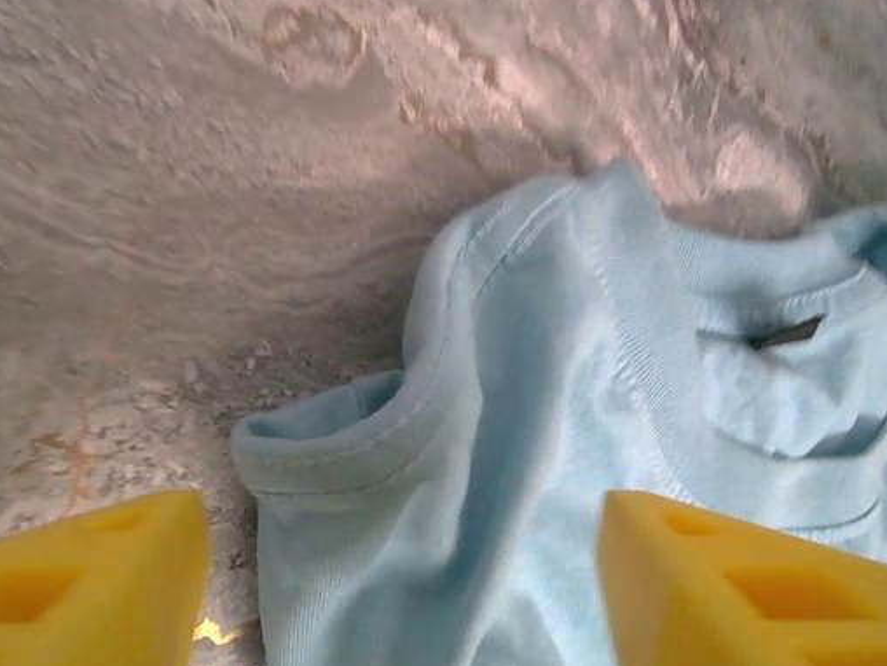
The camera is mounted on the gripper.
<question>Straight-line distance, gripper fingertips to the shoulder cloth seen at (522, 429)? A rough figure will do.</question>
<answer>2 inches</answer>
